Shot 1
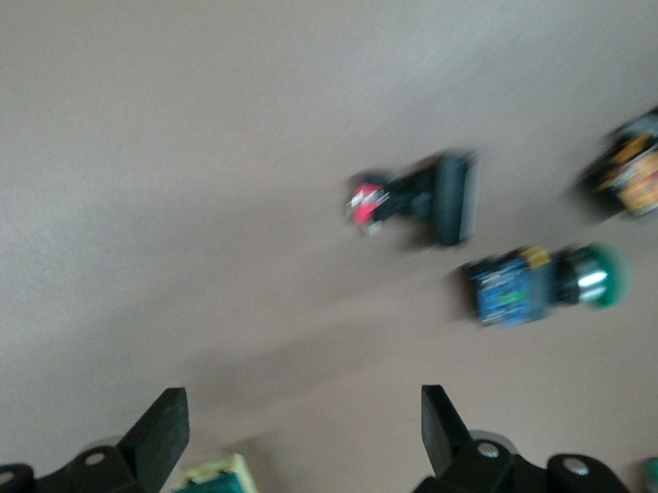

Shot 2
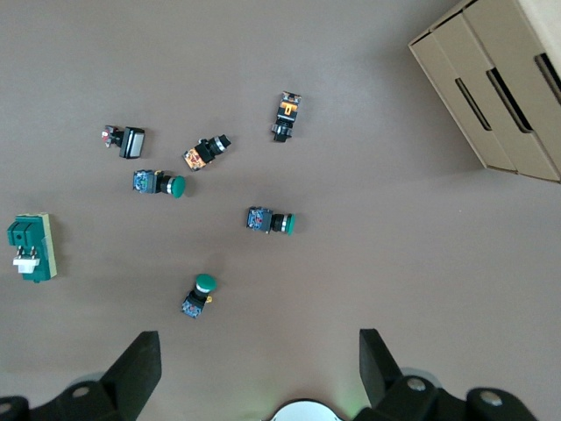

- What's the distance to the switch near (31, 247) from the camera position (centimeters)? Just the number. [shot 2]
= 58
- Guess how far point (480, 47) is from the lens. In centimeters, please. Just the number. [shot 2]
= 37
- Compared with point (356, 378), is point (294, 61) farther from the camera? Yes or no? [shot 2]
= no
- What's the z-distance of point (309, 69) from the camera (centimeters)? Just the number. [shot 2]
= 54
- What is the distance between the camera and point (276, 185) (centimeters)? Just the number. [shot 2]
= 58
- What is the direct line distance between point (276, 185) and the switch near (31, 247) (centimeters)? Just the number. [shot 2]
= 44
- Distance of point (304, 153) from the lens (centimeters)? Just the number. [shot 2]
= 57
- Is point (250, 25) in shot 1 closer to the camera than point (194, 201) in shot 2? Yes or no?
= yes
